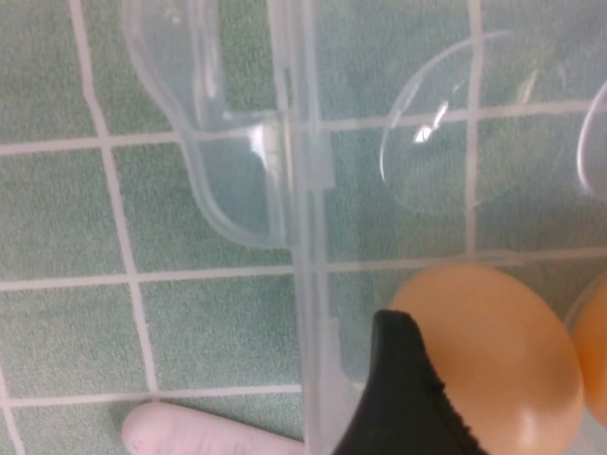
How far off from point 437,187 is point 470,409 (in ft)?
0.197

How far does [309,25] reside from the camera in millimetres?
150

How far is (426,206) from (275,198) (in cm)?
4.2

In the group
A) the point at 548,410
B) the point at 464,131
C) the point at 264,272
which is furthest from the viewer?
the point at 264,272

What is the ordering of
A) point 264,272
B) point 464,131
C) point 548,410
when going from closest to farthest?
point 548,410
point 464,131
point 264,272

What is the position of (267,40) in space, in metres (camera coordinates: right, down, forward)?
(-0.010, -0.051, 0.153)

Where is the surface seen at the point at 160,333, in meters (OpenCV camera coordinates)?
(-0.045, 0.031, 0.179)

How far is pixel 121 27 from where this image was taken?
0.508 ft

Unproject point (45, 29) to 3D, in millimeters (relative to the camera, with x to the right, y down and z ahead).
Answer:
(-70, -55, 156)

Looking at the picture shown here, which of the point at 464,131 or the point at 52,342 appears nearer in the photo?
the point at 464,131

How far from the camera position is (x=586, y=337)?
0.140 m

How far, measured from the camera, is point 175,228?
0.556 feet

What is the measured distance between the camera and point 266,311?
0.175 meters

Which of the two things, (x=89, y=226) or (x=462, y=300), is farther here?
(x=89, y=226)

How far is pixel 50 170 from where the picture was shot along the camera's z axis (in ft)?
0.546

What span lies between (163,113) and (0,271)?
0.232 ft

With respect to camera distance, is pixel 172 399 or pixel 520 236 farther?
pixel 172 399

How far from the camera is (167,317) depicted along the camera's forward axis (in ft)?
0.582

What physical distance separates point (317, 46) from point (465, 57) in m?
0.037

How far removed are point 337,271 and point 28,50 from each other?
0.104 metres

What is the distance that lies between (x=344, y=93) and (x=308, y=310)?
6.5cm

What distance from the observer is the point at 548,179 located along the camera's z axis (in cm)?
15.3

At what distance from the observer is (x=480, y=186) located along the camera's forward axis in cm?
15.5
